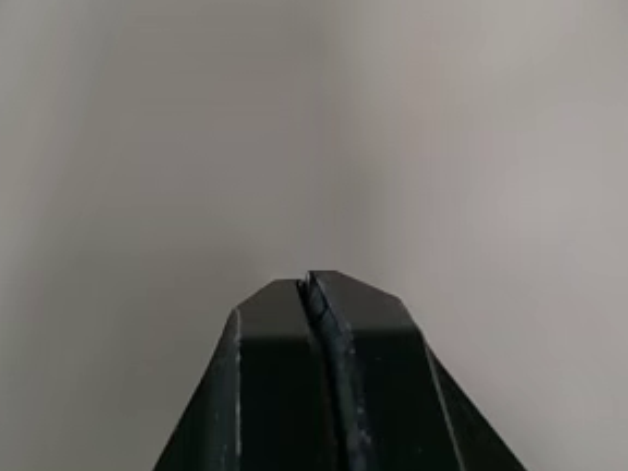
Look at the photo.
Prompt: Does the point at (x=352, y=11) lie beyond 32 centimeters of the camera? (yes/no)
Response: No.

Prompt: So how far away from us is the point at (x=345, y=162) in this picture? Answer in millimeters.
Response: Around 125 millimeters.

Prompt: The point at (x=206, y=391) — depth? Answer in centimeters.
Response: Somewhere near 7.2 centimeters.

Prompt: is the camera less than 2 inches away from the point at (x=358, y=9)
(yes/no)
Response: No.

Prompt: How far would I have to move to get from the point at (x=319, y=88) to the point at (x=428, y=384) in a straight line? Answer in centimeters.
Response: That's roughly 7.2 centimeters.

